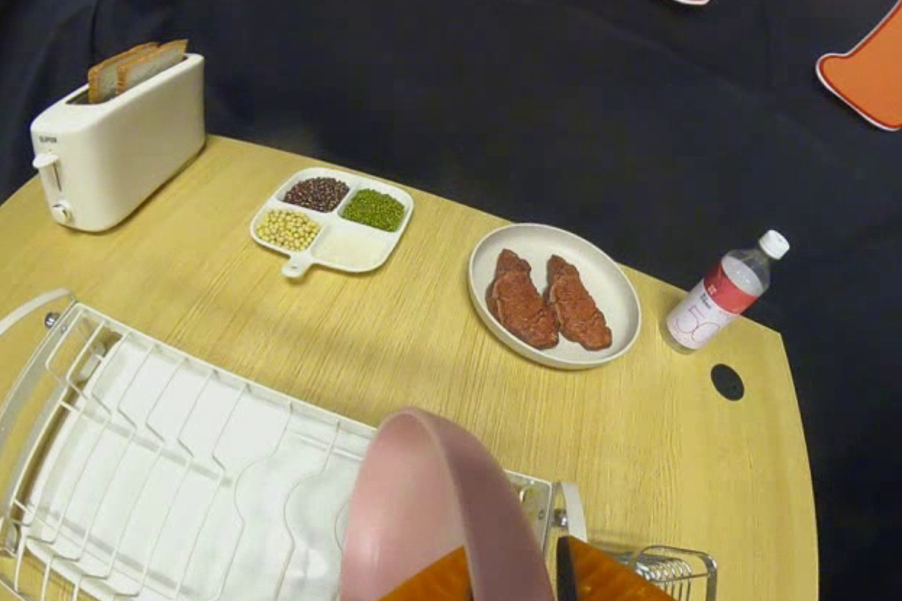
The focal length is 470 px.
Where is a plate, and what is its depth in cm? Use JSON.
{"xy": [539, 241], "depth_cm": 53.9}
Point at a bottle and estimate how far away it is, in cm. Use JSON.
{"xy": [718, 299], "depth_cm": 45.2}
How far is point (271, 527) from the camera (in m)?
0.27
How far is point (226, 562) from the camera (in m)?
0.24
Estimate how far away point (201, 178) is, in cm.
44.4
